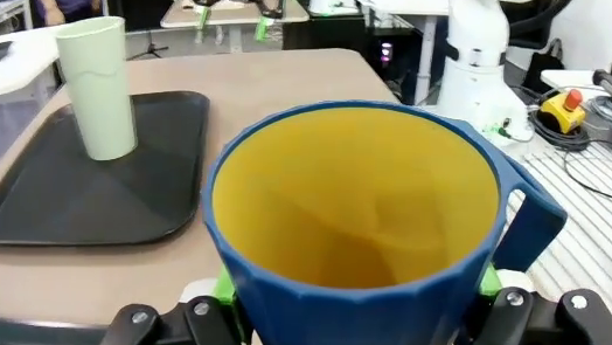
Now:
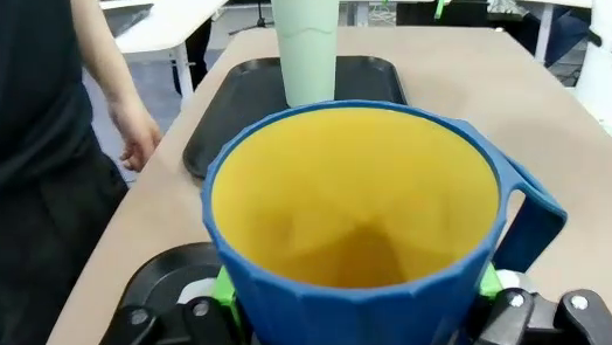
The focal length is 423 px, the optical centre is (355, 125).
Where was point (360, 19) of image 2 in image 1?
[233, 44]
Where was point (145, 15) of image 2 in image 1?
[2, 55]
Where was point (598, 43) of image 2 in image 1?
[455, 56]
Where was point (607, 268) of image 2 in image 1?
out of view
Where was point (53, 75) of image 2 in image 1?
out of view
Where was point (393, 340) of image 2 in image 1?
on the gripper
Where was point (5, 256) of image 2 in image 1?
out of view
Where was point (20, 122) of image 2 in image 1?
out of view
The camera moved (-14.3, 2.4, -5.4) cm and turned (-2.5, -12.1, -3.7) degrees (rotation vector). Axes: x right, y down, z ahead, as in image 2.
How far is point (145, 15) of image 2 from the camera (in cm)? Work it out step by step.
Match in image 1: (2, 55)
Lens distortion: too large to triangulate
Estimated depth ≈ 104.2 cm
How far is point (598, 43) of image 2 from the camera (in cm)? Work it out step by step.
Match in image 1: (455, 56)
Lens distortion: too large to triangulate
Estimated depth ≈ 74.6 cm
